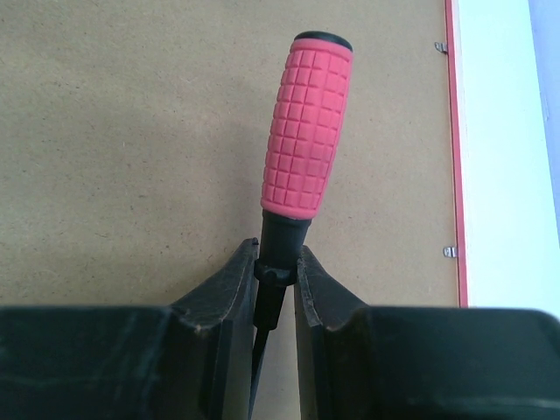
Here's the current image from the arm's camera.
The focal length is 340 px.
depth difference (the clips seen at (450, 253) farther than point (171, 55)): 118 millimetres
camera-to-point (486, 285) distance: 306 millimetres
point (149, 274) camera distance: 131 millimetres
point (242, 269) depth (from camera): 109 millimetres
